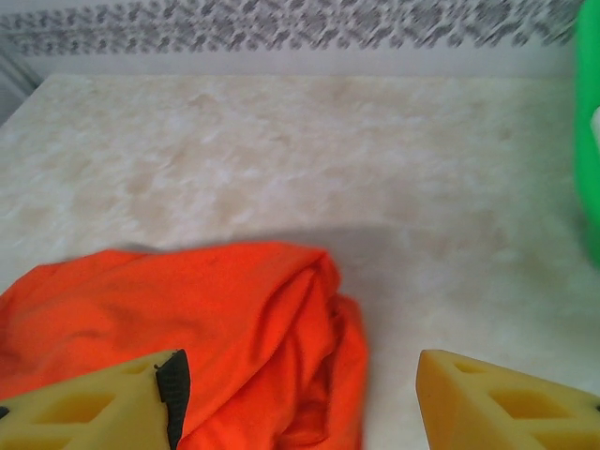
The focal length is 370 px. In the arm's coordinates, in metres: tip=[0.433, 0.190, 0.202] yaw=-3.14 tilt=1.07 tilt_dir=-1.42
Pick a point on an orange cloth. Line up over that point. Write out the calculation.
Orange cloth: pixel (269, 335)
Spot straight below the gripper: (373, 437)
Offset right in the image ≈ -0.053 m
Offset up in the image ≈ 0.052 m
Image right, in the arm's axes = (cos(yaw), sin(yaw)) = (cos(-3.14), sin(-3.14)) = (-1.000, -0.002)
Image up, in the arm's axes = (-sin(yaw), cos(yaw)) = (0.002, -1.000)
Move = offset right × image right + offset up × image up = -0.053 × (-1.000, -0.002) + 0.052 × (0.002, -1.000) = (0.053, -0.052) m
Goal = tip + move = (0.433, 0.190) + (0.053, -0.052) = (0.486, 0.138) m
Distance to move = √(0.053² + (-0.052)²) = 0.074 m
Lined up already (within 0.02 m)? 0.074 ≥ 0.02, so no
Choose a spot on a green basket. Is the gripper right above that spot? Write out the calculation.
Green basket: pixel (586, 185)
Spot straight below the gripper: (373, 437)
Offset right in the image ≈ 0.138 m
Offset up in the image ≈ 0.111 m
Image right, in the arm's axes = (cos(yaw), sin(yaw)) = (cos(-3.14), sin(-3.14)) = (-1.000, -0.002)
Image up, in the arm's axes = (-sin(yaw), cos(yaw)) = (0.002, -1.000)
Move = offset right × image right + offset up × image up = 0.138 × (-1.000, -0.002) + 0.111 × (0.002, -1.000) = (-0.138, -0.111) m
Goal = tip + move = (0.433, 0.190) + (-0.138, -0.111) = (0.295, 0.079) m
Distance to move = √((-0.138)² + (-0.111)²) = 0.177 m
Lined up (within 0.02 m)? 0.177 ≥ 0.02, so no
